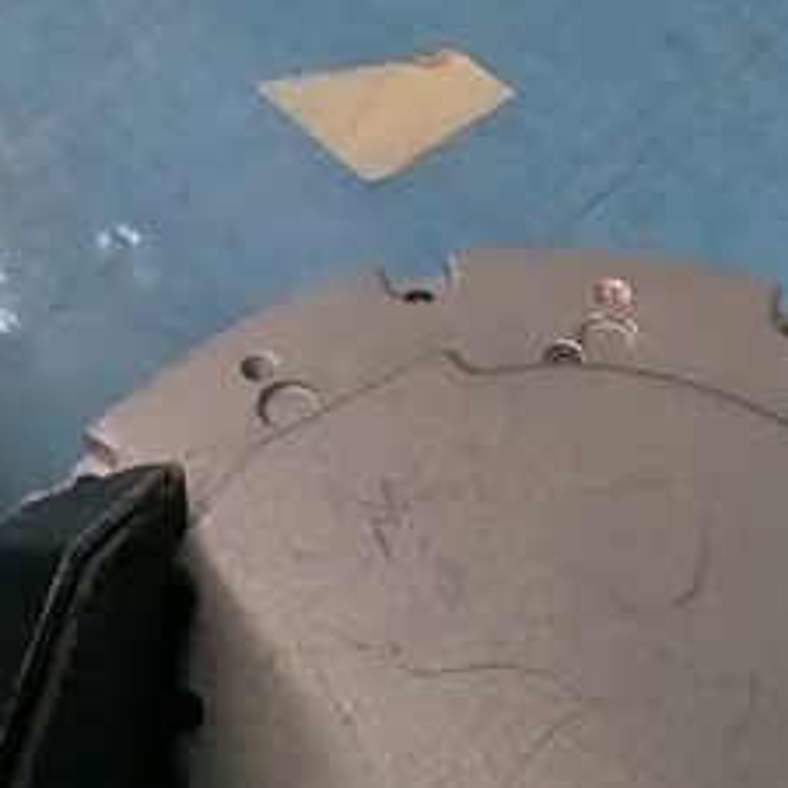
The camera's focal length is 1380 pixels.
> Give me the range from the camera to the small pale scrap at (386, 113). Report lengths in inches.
8 inches
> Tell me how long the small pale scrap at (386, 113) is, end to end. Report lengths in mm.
28 millimetres
